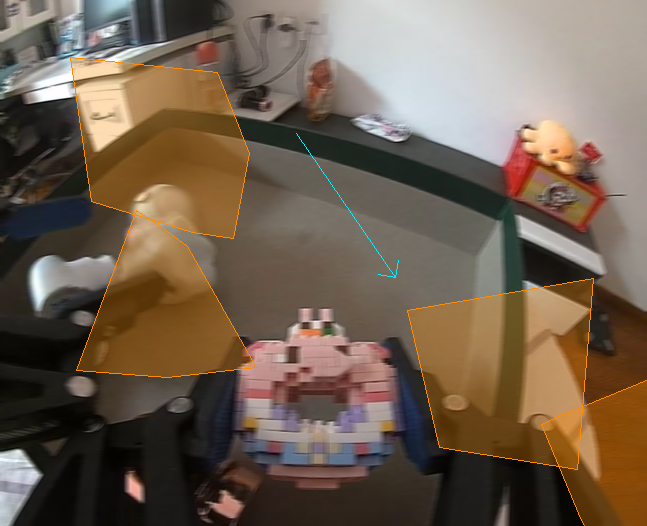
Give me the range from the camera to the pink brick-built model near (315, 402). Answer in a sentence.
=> The pink brick-built model near (315, 402) lies at roughly 13.7 cm from the camera.
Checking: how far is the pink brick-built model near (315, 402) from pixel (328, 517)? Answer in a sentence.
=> The estimated distance from pixel (328, 517) to the pink brick-built model near (315, 402) is 5.6 cm.
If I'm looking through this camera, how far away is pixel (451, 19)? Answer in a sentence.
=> Pixel (451, 19) sits 68.8 cm from the camera.
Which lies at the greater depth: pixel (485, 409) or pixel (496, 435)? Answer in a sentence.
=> Comparing pixel (496, 435) and pixel (485, 409), the more distant object is pixel (485, 409).
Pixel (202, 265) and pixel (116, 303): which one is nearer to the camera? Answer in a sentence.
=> Measured from the camera, the closer of pixel (202, 265) and pixel (116, 303) is pixel (116, 303).
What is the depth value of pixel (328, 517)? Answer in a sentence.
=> Looking through the camera, pixel (328, 517) is about 10.3 cm away.
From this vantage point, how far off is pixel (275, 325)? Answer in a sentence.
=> The image puts pixel (275, 325) at a depth of 16.4 cm.
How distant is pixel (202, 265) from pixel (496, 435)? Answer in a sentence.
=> Pixel (202, 265) lies at a distance from pixel (496, 435) of about 14.6 cm.
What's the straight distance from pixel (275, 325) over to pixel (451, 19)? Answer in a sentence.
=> The distance from pixel (275, 325) to pixel (451, 19) is 103.4 cm.
